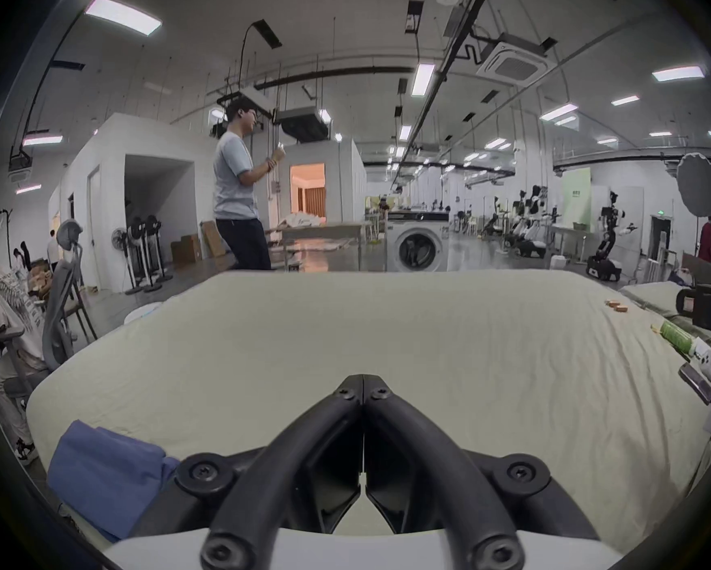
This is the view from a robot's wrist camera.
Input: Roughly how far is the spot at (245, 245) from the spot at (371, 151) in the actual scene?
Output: Straight line: 8.15 m.
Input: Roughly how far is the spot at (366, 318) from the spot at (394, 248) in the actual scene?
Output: Straight line: 1.54 m.
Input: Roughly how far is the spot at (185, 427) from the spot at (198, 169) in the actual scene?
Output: Straight line: 5.87 m.
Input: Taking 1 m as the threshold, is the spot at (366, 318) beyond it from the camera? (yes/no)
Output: no
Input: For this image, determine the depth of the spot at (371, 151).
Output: The spot at (371, 151) sits about 7.80 m away.
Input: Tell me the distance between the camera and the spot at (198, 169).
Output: 4.08 m.
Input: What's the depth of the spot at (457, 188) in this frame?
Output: Depth: 7.10 m.
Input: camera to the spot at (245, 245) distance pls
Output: Estimated at 1.38 m.
